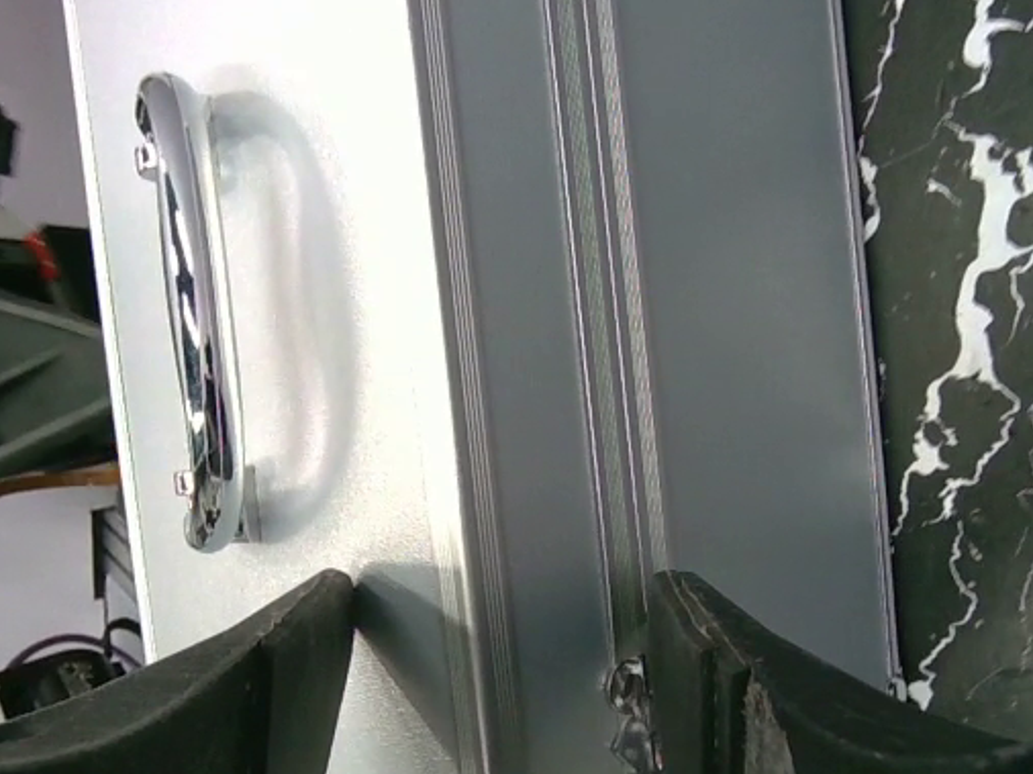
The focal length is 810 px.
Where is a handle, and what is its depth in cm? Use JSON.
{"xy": [172, 117], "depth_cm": 14.4}
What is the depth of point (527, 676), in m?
0.13
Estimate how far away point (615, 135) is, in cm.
14.6
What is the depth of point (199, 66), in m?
0.16
